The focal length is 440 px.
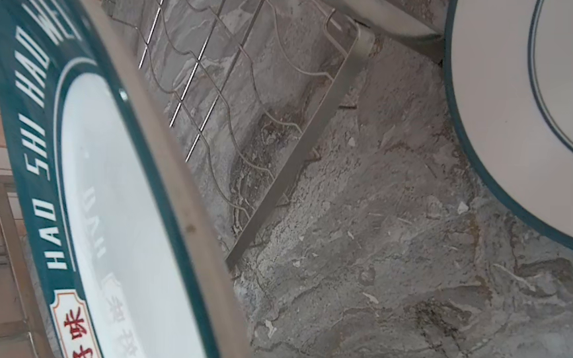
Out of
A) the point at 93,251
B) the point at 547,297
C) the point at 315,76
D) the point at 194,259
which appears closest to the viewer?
the point at 194,259

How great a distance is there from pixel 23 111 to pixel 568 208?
9.18 inches

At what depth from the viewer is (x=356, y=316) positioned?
29.8cm

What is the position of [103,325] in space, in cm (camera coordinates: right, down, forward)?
(-8.4, 6.3, 19.1)

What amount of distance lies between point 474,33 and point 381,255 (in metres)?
0.128

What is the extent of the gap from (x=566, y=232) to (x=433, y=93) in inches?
4.23

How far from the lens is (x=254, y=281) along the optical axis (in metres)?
0.370

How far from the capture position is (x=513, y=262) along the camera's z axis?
0.771 ft

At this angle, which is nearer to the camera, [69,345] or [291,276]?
[69,345]

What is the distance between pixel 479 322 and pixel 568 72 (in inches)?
4.87

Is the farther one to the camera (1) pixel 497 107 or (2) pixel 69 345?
(1) pixel 497 107

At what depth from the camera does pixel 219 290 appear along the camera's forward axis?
6.3 centimetres

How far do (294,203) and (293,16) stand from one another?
13.1cm

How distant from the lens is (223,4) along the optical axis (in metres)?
0.411

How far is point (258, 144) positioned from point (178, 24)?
16.9 centimetres

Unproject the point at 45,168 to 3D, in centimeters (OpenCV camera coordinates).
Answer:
(-10.1, -0.3, 18.4)

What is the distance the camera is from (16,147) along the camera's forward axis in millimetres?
187

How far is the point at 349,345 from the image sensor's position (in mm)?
300

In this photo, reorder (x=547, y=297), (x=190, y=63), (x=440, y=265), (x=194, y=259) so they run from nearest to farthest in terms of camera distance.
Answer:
(x=194, y=259) < (x=547, y=297) < (x=440, y=265) < (x=190, y=63)

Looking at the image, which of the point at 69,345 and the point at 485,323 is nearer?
the point at 69,345

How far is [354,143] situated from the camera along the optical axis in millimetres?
309

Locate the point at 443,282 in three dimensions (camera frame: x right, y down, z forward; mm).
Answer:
(92, 58, 259)

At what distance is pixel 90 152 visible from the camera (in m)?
0.157
